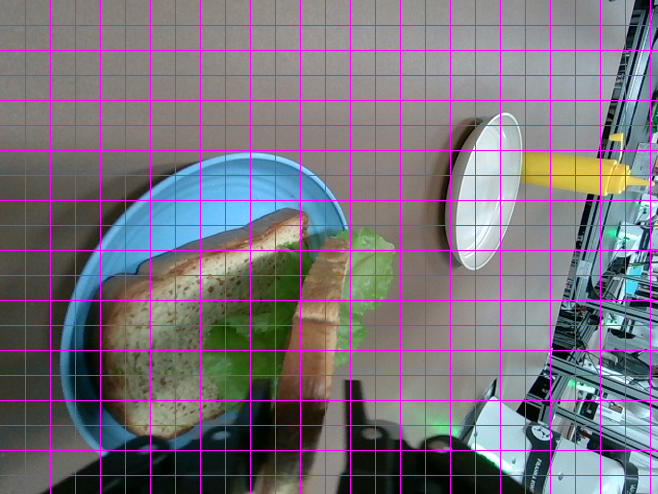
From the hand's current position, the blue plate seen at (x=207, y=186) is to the left.
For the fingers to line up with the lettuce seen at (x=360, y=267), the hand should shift 2.9 cm to the right.
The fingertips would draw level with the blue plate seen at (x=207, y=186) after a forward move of 7.1 cm.
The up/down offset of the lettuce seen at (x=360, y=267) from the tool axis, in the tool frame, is 4.2 cm up.
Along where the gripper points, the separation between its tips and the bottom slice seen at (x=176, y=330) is 5.6 cm.
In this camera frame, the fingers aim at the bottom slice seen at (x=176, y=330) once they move up.
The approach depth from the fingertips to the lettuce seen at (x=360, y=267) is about 11.0 cm.
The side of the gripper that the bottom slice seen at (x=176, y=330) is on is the left.
